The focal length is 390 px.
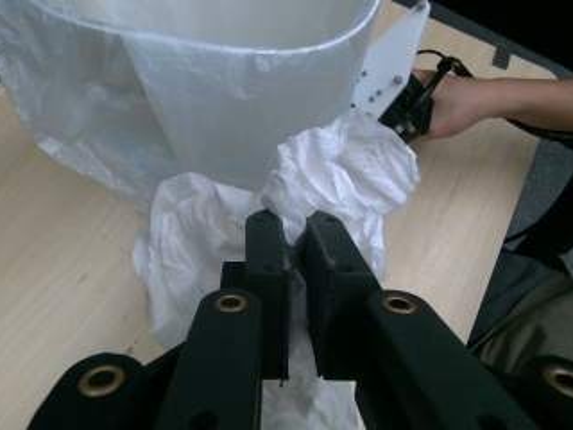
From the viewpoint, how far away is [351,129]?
149mm

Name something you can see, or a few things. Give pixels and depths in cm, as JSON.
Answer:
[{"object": "bag-covered bin", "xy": [190, 88], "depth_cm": 18.8}, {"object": "paper", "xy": [342, 169], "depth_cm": 13.5}]

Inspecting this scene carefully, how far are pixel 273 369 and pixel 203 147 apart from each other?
155 millimetres

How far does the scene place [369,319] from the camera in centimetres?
7.1

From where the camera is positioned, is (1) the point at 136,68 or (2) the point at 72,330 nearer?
(1) the point at 136,68

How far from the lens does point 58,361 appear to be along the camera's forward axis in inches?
12.81

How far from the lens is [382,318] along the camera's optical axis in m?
0.068

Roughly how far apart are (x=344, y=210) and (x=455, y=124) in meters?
0.313

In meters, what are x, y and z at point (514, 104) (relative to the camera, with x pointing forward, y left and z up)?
(0.393, -0.220, 0.107)

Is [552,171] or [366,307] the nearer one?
[366,307]

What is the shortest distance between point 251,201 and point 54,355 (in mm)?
305

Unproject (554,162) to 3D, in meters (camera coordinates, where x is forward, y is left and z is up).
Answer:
(1.397, -0.912, 0.181)

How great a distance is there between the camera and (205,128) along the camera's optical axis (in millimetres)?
204

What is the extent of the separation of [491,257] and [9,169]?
1.732 ft

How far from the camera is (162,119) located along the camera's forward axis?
7.81 inches

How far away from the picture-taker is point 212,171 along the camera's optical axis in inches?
8.93

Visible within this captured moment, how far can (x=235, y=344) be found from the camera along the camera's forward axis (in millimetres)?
60

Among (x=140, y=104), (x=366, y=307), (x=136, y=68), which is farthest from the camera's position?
(x=140, y=104)
